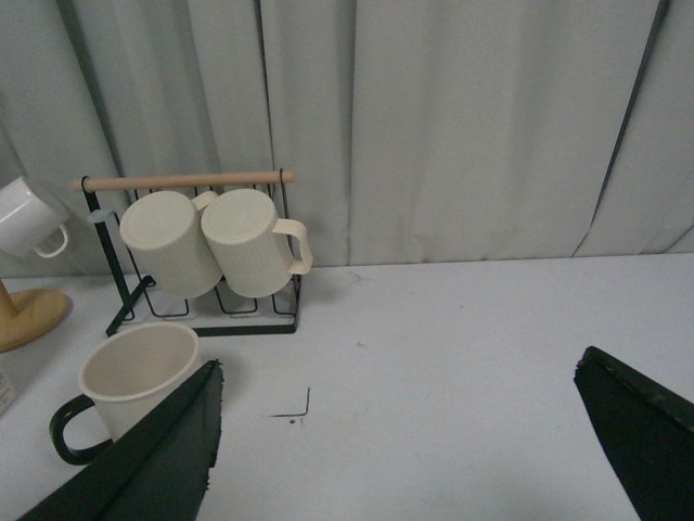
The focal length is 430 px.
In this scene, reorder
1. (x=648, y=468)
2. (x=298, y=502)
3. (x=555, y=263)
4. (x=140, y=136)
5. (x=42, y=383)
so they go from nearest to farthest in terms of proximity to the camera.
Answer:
(x=648, y=468), (x=298, y=502), (x=42, y=383), (x=140, y=136), (x=555, y=263)

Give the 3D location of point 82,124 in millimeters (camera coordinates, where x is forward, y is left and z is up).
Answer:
(492, 304, 163)

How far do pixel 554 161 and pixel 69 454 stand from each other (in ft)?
1.965

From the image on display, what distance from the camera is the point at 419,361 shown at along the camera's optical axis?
0.474 metres

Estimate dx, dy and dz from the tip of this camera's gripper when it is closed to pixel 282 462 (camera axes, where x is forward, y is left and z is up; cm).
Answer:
(26.9, 6.4, -14.7)

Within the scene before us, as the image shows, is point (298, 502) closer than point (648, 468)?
No

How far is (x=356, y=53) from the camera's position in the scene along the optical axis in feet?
1.506

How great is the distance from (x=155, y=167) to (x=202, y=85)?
0.406ft

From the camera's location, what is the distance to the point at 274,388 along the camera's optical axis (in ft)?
1.462

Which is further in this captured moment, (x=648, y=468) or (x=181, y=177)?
(x=181, y=177)

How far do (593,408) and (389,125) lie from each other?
0.458 metres

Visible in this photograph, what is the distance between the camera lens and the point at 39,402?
1.422 ft

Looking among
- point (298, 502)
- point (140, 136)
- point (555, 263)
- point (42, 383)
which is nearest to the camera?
point (298, 502)

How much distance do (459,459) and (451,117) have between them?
1.217 feet

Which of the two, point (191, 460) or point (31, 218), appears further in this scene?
point (31, 218)

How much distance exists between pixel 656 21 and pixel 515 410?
44.1 centimetres

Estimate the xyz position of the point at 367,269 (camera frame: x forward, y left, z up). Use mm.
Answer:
(641, -29, -6)

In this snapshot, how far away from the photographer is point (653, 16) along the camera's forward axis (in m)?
0.452

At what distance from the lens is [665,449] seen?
0.075m

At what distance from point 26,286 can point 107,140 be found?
0.910 feet

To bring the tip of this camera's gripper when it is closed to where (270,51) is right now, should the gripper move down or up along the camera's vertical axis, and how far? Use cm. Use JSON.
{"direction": "up", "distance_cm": 24.9}

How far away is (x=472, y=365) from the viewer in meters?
0.467

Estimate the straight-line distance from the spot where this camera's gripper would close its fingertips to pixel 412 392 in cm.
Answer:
35.6

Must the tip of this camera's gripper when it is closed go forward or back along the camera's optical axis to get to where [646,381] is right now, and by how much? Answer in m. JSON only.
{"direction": "back", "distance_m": 0.017}

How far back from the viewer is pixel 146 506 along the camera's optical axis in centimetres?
6.8

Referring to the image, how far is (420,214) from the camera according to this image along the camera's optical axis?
0.591 meters

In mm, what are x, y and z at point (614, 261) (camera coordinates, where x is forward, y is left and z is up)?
(644, -401, 7)
